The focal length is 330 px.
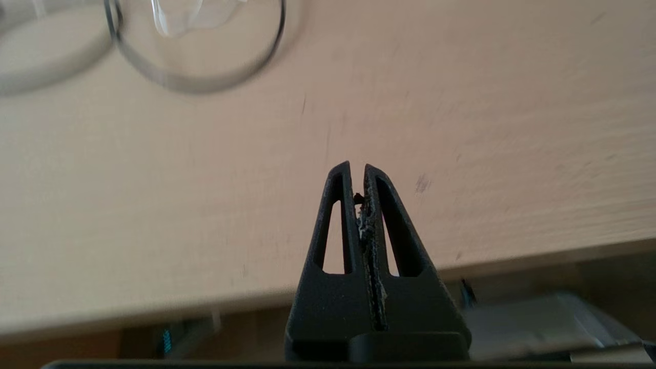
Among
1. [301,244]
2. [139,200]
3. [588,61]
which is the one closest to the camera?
[301,244]

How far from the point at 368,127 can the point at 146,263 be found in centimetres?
21.3

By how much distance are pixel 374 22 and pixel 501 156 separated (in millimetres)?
193

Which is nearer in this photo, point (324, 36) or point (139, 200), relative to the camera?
point (139, 200)

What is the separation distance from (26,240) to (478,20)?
468 millimetres

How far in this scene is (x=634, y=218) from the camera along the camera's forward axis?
0.24 m

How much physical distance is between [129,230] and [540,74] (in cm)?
39.2

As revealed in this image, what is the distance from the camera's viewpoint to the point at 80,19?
0.38 meters

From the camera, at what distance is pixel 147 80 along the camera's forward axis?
1.092 ft

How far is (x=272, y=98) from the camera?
31.5 cm

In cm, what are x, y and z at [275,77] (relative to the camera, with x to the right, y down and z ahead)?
(-5.0, -11.0, 32.6)

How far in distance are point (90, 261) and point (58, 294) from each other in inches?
1.20

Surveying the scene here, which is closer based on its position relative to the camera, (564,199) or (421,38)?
(564,199)

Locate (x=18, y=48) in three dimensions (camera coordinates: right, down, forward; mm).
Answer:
(-336, -155, 365)

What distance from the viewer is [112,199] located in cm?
28.4

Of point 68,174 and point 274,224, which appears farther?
point 68,174

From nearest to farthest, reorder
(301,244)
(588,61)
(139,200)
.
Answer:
(301,244), (139,200), (588,61)

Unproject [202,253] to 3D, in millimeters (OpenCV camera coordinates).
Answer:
(-96, 50, 259)

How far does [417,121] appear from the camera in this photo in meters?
0.29

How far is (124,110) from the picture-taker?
0.32 m

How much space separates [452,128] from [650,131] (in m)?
0.16

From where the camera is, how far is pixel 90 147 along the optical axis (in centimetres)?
30.5

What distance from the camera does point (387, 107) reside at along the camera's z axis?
0.30 metres
